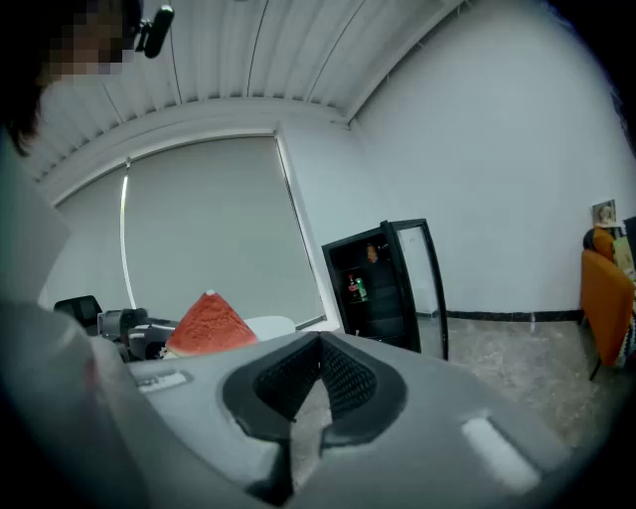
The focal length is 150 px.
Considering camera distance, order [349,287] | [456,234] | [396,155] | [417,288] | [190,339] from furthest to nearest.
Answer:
[396,155] → [456,234] → [349,287] → [417,288] → [190,339]

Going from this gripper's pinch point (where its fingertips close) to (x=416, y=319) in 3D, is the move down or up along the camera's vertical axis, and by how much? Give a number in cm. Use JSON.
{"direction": "down", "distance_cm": 25.2}

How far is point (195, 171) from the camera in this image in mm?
1097

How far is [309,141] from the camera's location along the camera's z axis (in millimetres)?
1421

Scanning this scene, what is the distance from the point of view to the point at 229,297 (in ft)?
3.652

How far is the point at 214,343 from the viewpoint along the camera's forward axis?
0.119m

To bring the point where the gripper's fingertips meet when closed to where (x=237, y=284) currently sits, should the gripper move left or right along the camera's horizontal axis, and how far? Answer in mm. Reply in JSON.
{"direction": "left", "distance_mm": 678}

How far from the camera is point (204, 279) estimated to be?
105.3 cm

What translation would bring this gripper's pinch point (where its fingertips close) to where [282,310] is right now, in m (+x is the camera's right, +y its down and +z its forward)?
(-0.314, 0.441, 1.162)

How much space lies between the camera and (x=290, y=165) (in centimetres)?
132.8

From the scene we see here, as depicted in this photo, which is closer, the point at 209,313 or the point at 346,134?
the point at 209,313

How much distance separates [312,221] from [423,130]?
1.412 m

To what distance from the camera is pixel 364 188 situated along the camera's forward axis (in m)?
1.603

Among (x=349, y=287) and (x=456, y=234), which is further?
(x=456, y=234)

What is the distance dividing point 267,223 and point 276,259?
0.353 m

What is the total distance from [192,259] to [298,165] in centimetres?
127.3

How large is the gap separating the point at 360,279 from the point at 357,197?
39.16 inches

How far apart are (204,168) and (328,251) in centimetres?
146.4

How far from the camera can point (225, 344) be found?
0.123 meters

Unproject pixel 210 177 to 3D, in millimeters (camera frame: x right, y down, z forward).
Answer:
(-1038, -742, 1158)

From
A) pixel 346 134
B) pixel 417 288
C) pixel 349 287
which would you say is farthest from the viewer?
pixel 346 134

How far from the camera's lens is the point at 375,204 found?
1625mm

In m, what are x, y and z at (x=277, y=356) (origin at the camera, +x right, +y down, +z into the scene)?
(-0.022, 0.053, 0.069)

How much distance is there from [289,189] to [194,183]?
944mm

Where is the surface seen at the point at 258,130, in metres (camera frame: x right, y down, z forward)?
(-0.691, -1.433, 1.372)

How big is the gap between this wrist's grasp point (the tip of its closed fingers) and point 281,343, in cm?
2.8

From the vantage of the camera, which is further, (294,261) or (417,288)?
(294,261)
